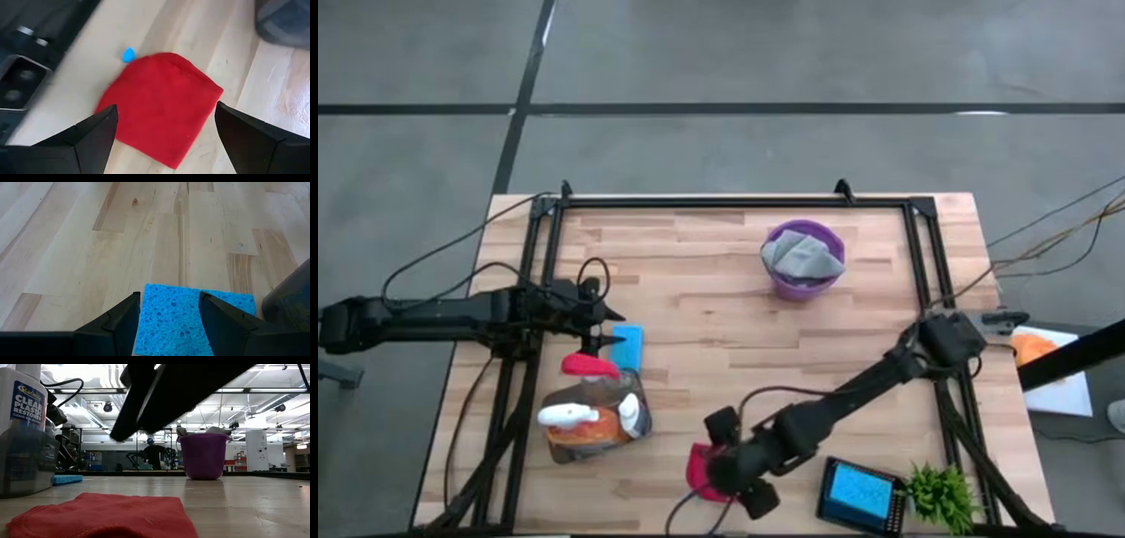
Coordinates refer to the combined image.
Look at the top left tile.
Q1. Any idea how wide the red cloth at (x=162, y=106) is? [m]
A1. 0.10 metres.

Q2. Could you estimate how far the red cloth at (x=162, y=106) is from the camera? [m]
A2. 0.16 metres.

